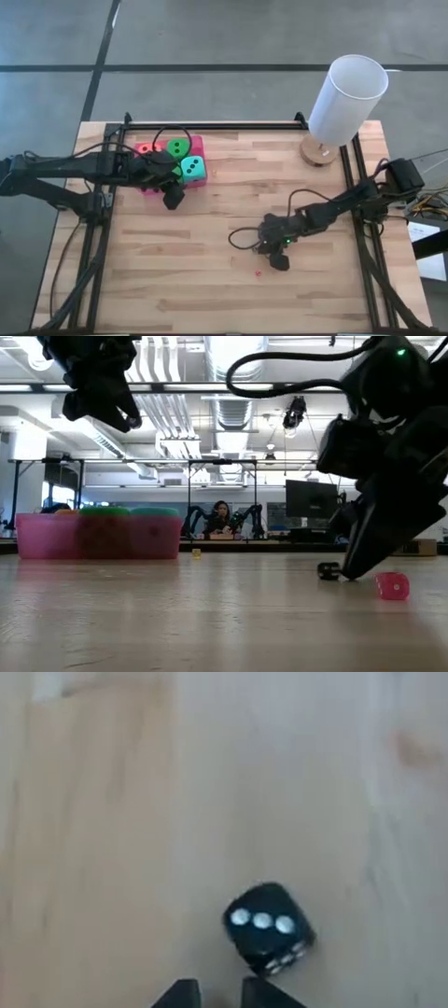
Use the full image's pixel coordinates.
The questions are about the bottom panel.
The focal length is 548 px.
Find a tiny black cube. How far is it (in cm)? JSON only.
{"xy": [269, 930], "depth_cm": 10.3}
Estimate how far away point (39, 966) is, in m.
0.130
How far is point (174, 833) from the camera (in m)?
0.128
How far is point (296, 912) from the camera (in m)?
0.107
